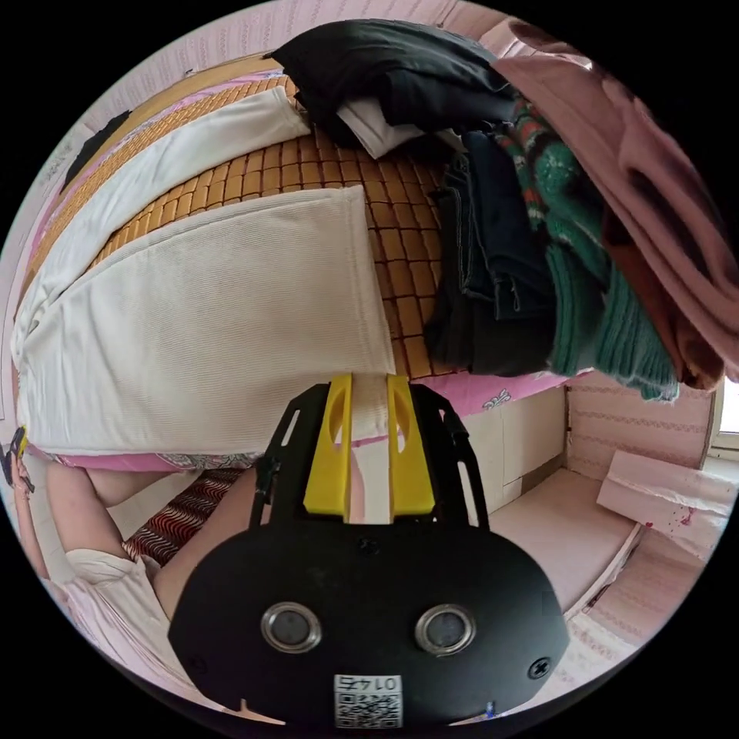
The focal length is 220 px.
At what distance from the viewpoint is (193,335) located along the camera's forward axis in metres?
0.131

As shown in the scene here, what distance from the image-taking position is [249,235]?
0.135 meters

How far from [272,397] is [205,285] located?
0.348 ft

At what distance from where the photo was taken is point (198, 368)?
0.433ft

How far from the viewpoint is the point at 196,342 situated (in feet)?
0.433

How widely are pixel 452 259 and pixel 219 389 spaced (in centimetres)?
20.9

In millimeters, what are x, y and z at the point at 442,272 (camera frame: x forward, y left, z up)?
(169, -62, 91)

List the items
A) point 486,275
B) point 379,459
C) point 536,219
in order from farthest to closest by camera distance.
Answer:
1. point 379,459
2. point 486,275
3. point 536,219

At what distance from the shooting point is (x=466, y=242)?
0.448 ft

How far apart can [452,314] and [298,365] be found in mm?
118

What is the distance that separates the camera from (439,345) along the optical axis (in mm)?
159

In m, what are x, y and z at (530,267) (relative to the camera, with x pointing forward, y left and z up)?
(0.097, -0.094, 0.064)

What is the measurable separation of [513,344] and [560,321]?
45mm

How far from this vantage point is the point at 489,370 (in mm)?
153

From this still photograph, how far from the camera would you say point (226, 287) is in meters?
0.134

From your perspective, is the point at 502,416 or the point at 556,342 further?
the point at 502,416

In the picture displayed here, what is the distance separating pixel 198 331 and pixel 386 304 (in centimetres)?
15.1

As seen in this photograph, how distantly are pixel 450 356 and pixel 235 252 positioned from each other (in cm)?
18.8

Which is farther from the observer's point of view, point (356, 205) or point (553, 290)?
point (356, 205)

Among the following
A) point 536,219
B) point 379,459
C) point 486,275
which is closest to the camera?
point 536,219

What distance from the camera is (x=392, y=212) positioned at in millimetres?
168

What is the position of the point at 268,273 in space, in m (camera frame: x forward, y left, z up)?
(0.139, 0.076, 0.076)

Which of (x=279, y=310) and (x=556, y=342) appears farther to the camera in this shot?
(x=279, y=310)
